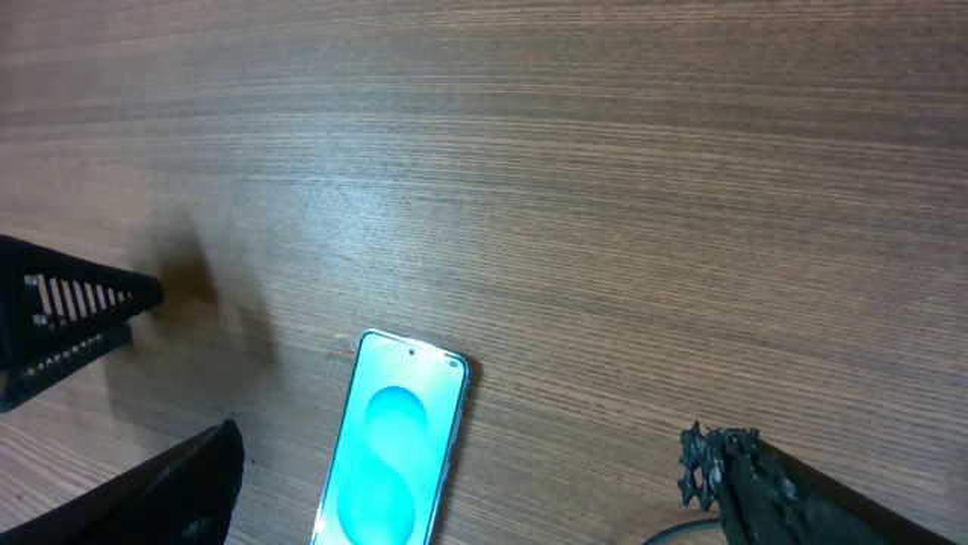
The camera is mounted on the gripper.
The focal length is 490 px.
How far left or right should I steer the arm to line up with the phone at [412, 377] (mm)?
Answer:
38 mm left
Along the line the hand is pointing, how far ahead of the fingertips does the phone at [412, 377] lie (mm)?
Answer:
151 mm
